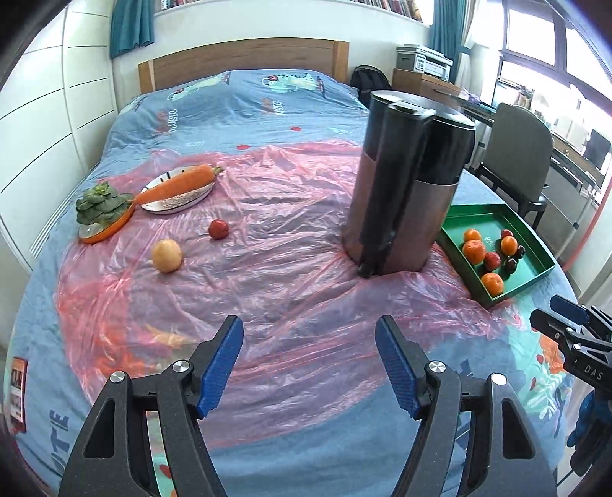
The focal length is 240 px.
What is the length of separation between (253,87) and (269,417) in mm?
1317

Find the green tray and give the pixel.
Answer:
(536,273)

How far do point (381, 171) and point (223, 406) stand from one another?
27.2cm

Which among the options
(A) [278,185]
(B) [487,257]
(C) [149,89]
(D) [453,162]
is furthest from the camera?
(C) [149,89]

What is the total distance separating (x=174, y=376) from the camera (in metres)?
0.067

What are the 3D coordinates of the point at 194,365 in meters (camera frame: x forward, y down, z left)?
(0.074, 0.040, 0.042)

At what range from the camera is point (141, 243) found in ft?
1.138

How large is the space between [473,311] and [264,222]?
0.351 meters

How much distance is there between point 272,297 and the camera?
0.971ft

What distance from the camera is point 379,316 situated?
27.4 centimetres

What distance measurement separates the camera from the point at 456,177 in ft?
0.732

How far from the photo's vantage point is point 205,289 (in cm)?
29.9

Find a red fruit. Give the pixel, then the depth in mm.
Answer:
[218,228], 354 mm

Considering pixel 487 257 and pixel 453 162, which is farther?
pixel 487 257

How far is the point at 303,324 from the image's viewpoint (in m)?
0.268

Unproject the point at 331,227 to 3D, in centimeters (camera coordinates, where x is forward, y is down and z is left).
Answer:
(38.7, -5.2, -4.1)

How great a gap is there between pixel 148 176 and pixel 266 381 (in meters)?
0.596

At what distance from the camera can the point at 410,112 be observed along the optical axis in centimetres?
14.1

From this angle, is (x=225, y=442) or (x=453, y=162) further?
(x=453, y=162)

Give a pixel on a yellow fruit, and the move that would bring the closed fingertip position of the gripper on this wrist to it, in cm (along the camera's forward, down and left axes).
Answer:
(166, 255), offset (17.1, -3.9, 20.7)
